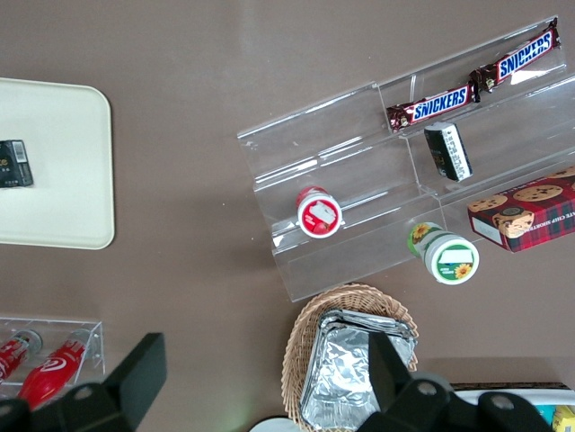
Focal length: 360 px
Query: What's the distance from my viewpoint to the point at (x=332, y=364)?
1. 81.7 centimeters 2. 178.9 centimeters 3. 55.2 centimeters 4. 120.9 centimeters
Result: 3. 55.2 centimeters
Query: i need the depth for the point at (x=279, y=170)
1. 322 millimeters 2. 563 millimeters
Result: 2. 563 millimeters
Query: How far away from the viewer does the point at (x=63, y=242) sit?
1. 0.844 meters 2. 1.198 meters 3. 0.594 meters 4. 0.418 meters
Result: 3. 0.594 meters
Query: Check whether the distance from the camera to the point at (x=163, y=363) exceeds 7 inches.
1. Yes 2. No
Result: 2. No
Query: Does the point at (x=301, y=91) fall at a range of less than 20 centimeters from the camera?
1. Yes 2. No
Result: 2. No
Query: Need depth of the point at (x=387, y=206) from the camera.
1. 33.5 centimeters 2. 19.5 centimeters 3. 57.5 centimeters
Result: 3. 57.5 centimeters
